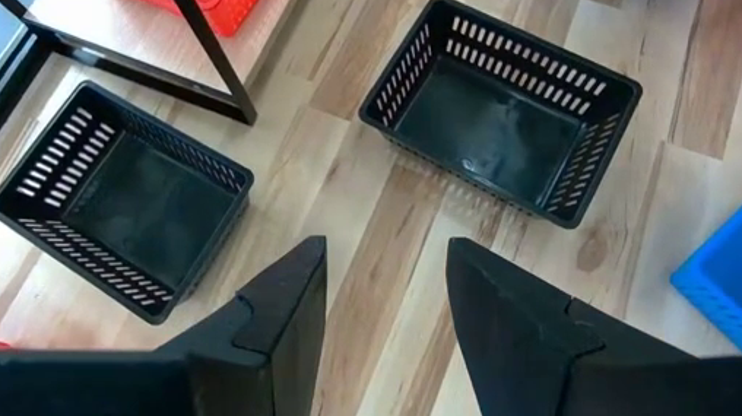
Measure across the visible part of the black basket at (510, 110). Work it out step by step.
True size ~ 15.8 cm
Opposite edges: (393, 58), (609, 159)
Size in the image = sqrt((609 - 393)**2 + (159 - 58)**2) = 238 px
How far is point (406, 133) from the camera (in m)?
0.37
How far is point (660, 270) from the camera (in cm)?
33.0
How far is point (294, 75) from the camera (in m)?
0.40
